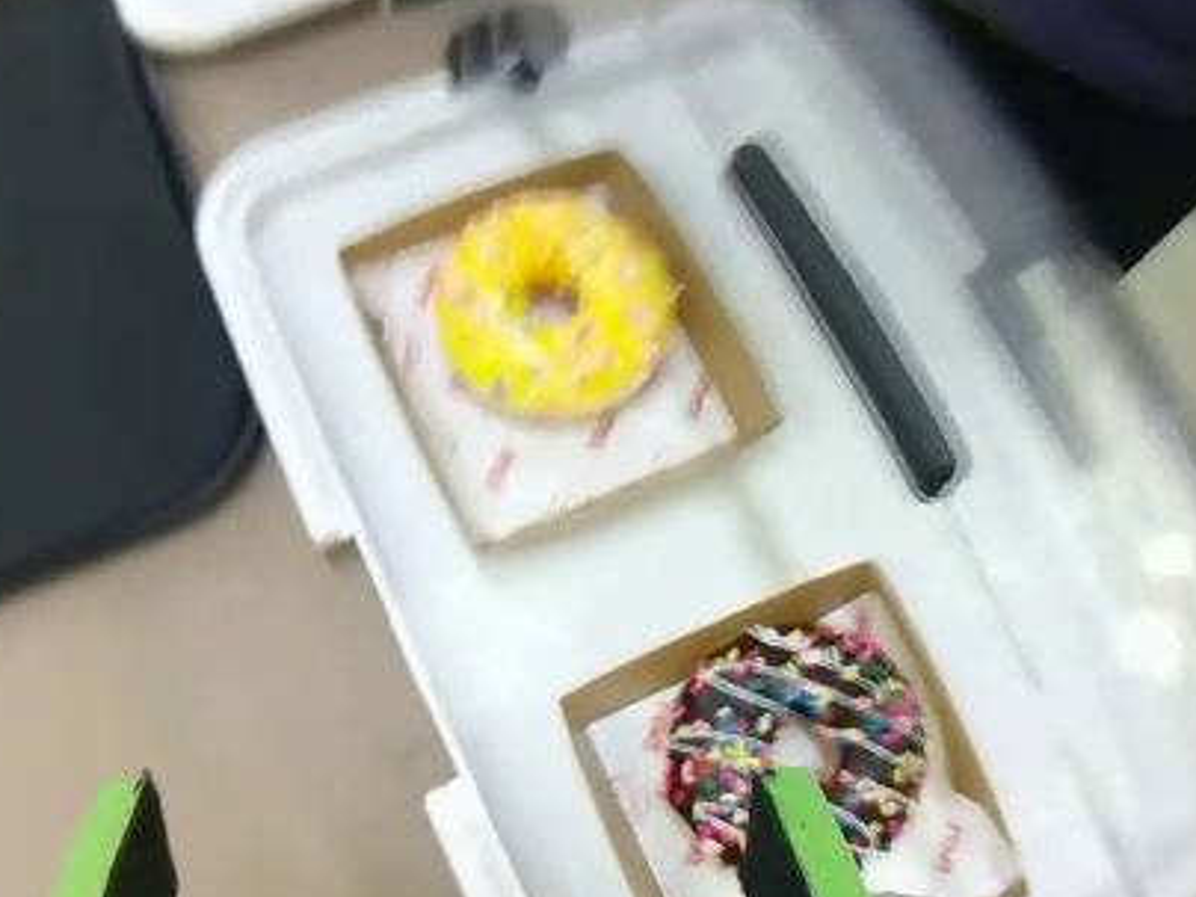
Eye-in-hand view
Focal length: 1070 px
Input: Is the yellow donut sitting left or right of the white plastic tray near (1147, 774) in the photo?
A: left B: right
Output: A
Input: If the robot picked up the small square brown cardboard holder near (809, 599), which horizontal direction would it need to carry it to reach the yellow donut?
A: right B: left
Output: B
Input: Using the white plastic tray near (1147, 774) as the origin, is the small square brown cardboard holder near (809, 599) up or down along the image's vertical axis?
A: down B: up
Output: B
